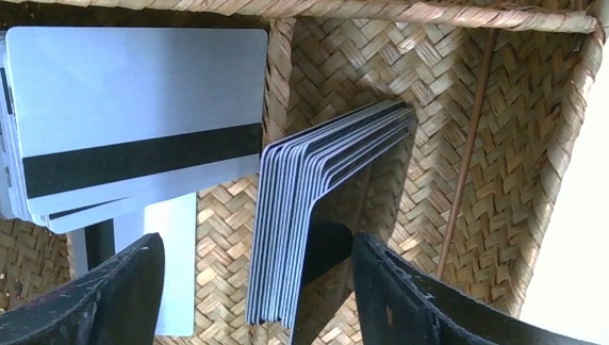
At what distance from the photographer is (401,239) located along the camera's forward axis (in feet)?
0.688

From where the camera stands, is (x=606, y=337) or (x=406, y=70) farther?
(x=606, y=337)

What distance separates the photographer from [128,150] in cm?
14.5

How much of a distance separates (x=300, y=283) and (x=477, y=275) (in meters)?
0.090

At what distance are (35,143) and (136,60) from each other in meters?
0.038

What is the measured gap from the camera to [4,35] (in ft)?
0.373

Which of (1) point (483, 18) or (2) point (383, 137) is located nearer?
(1) point (483, 18)

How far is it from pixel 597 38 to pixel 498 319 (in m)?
0.083

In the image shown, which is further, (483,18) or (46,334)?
(483,18)

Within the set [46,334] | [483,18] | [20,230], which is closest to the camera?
[46,334]

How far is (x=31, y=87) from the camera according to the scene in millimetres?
120

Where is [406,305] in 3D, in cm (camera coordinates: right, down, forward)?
(2.0, 2.7, 9.4)

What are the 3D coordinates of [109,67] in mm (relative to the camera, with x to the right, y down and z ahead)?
(-58, -31, 132)

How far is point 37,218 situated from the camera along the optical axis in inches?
5.22

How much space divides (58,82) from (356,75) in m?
0.106

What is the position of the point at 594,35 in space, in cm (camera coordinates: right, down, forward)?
(7.4, -3.5, 12.3)

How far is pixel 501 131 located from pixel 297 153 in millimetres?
94

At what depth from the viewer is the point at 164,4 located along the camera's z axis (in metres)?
0.107

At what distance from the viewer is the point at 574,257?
0.747 feet

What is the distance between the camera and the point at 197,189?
16.7 cm

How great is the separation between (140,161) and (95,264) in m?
0.076

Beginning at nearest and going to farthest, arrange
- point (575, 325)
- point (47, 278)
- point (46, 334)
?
point (46, 334)
point (47, 278)
point (575, 325)

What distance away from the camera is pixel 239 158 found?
0.175 m
